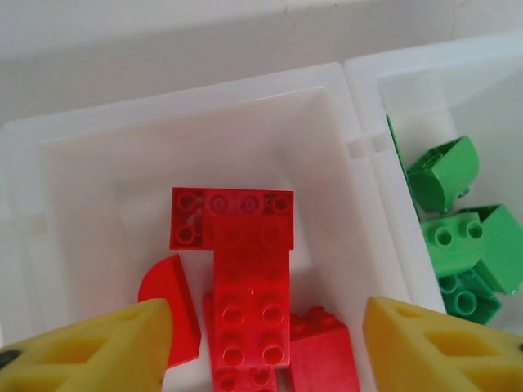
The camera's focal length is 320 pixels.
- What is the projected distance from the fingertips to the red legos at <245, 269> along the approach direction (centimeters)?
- Looks like 3.6 cm.
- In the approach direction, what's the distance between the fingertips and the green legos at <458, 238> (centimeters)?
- 5.3 cm from the fingertips.
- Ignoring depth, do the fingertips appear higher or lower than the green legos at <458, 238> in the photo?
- In the photo, the fingertips appear lower than the green legos at <458, 238>.
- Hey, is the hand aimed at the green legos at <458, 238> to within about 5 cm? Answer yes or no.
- no
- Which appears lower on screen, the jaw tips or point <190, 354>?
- Point <190, 354> is lower in the picture.
